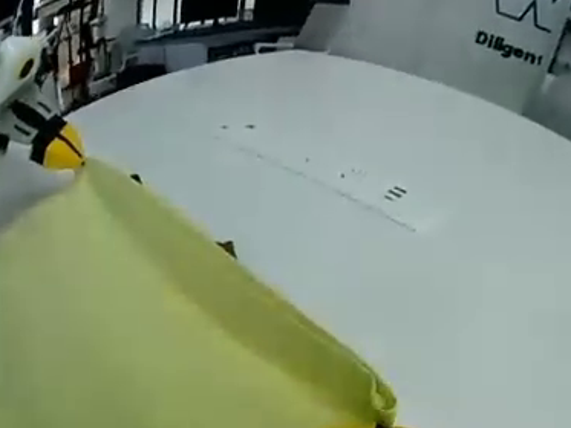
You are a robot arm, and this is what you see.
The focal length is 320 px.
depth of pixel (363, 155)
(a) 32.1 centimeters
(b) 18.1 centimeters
a
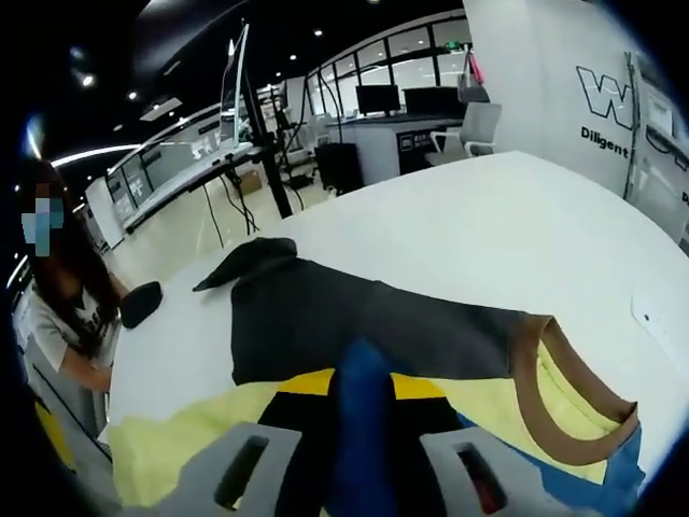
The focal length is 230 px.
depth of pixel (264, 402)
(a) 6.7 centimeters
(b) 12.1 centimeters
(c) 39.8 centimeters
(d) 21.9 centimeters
b
